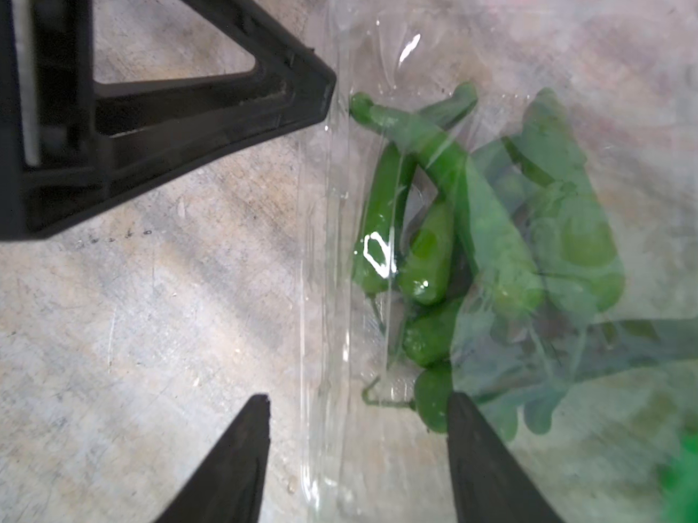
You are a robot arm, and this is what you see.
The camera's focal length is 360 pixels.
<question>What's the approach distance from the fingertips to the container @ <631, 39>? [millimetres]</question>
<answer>137 millimetres</answer>
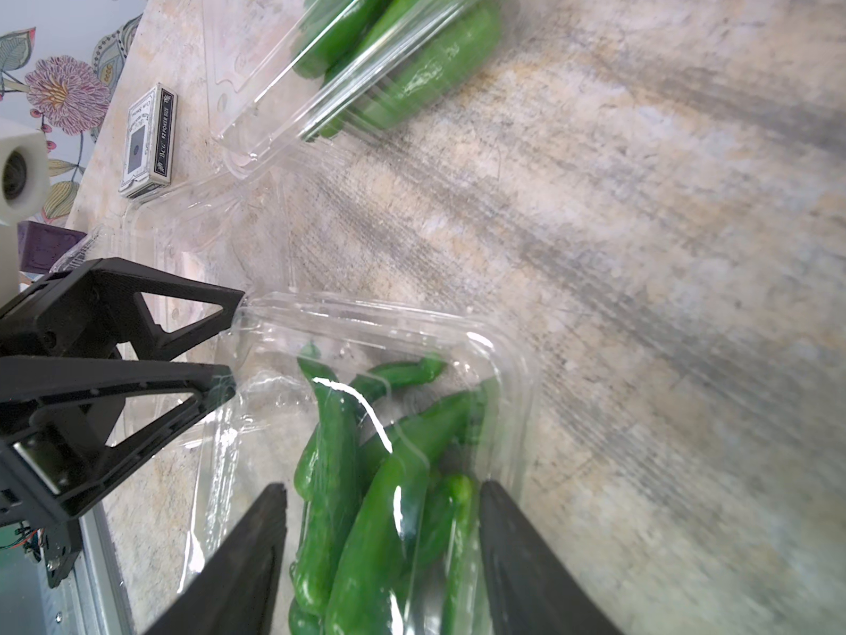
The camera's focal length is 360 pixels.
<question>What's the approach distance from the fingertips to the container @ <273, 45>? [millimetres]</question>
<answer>258 millimetres</answer>
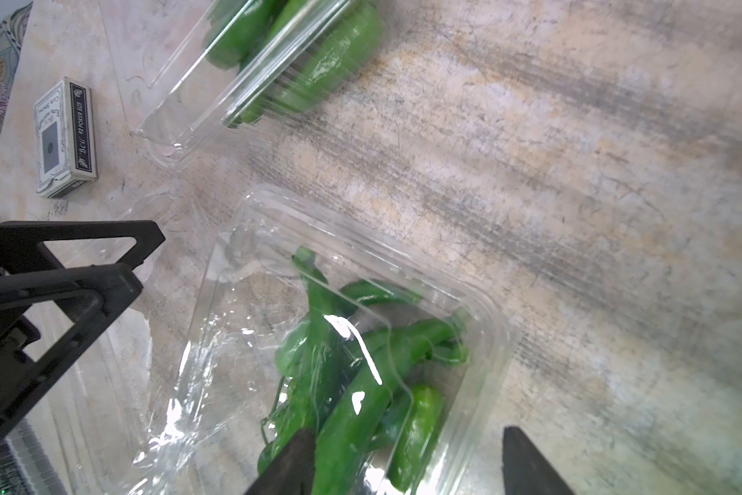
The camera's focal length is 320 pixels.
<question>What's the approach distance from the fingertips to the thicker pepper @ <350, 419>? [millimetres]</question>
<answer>30 millimetres</answer>
